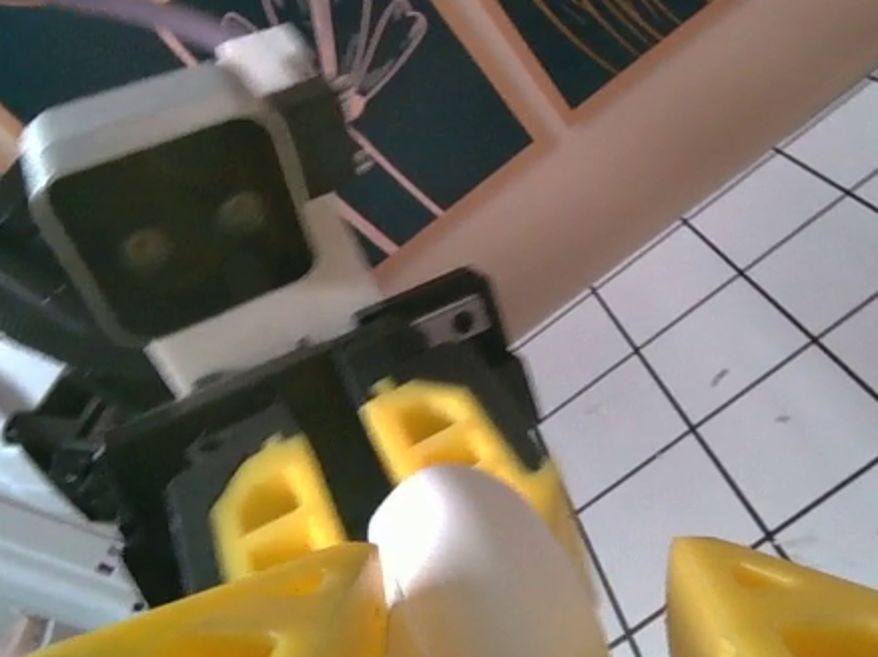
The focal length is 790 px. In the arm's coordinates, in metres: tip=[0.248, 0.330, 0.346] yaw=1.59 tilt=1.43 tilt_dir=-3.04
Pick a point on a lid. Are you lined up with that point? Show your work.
Lid: at (482, 603)
Going straight down, the gripper lands at: (528, 582)
Gap right in the image ≈ -0.004 m
Gap up in the image ≈ -0.004 m
Image right, in the arm's axes = (cos(yaw), sin(yaw)) = (cos(1.59), sin(1.59)) = (-0.019, 1.000)
Image up, in the arm's axes = (-sin(yaw), cos(yaw)) = (-1.000, -0.019)
Move = gap right * image right + gap up * image up = -0.004 * (-0.019, 1.000) + (-0.004) * (-1.000, -0.019) = (0.004, -0.004) m
New position = tip + move = (0.248, 0.330) + (0.004, -0.004) = (0.252, 0.326) m
Distance to move = sqrt(0.004^2 + (-0.004)^2) = 0.006 m
Lined up (within 0.02 m)? 0.006 < 0.02, so yes
